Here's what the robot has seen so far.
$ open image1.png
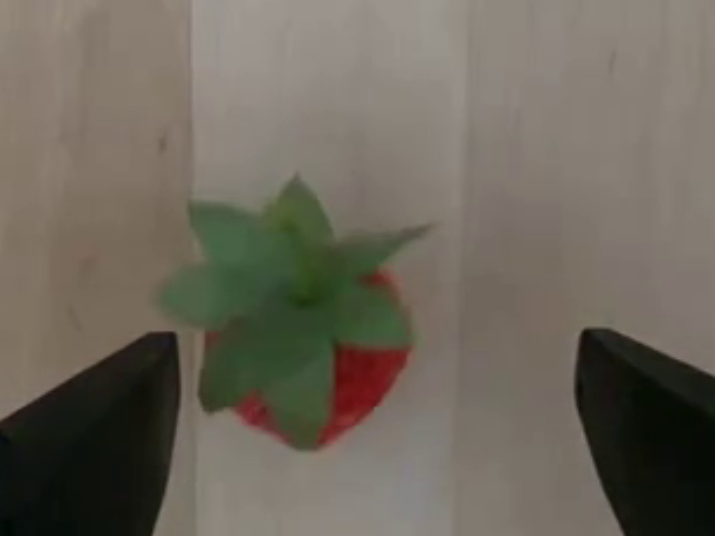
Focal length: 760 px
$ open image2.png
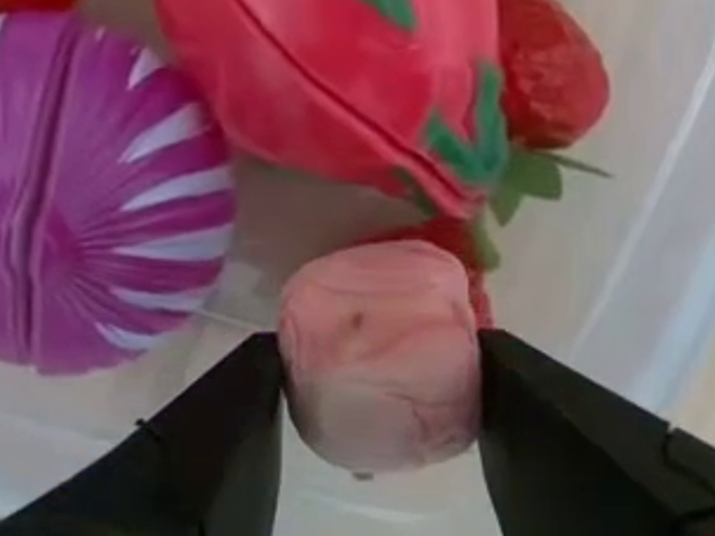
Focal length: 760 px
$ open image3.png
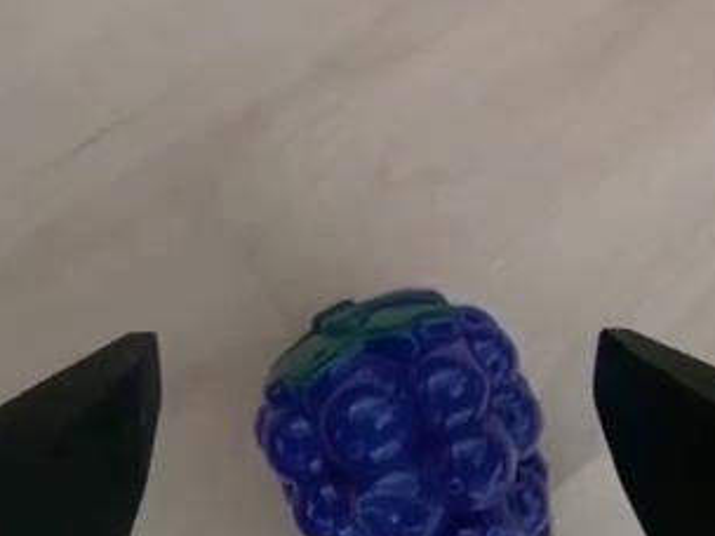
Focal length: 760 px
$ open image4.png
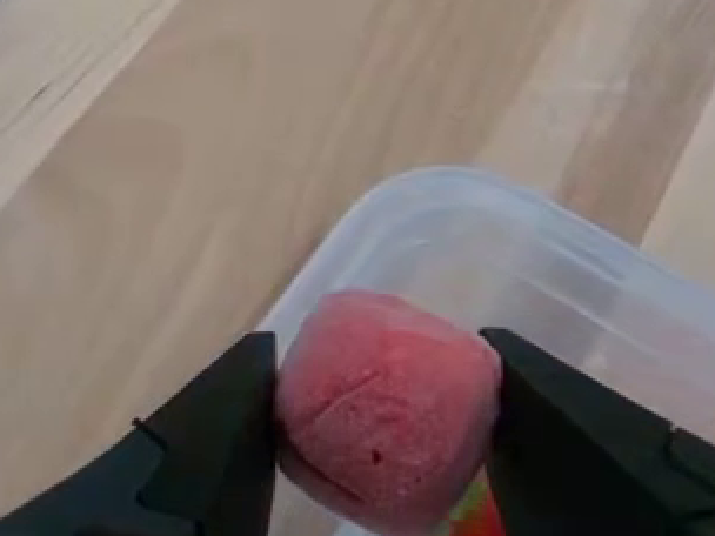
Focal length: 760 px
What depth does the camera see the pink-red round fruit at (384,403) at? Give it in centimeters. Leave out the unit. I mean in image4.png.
8.3
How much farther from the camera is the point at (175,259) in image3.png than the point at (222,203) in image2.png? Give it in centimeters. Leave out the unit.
5.7
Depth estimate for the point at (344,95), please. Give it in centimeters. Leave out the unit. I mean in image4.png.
20.2
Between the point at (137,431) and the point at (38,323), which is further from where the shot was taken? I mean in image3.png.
point at (38,323)
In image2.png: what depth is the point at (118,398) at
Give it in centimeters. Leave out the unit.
15.2
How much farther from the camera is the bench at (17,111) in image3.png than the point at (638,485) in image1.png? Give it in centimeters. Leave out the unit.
6.8
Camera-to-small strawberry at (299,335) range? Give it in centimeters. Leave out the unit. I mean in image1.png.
11.1
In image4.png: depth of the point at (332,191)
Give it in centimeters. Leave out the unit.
19.1
